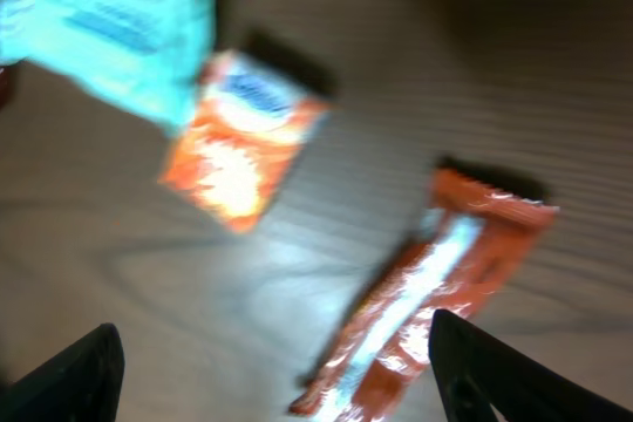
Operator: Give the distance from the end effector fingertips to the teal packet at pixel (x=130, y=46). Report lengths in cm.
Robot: Approximately 16.0 cm.
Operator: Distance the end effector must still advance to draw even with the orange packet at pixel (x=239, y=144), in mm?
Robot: Approximately 99 mm.
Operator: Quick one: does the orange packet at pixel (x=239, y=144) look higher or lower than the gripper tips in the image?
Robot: Higher.
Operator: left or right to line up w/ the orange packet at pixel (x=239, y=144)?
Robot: Left.
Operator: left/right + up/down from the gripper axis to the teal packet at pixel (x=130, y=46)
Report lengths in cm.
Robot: Left 6.7 cm and up 6.7 cm.
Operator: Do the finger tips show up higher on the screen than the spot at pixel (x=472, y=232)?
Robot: No.
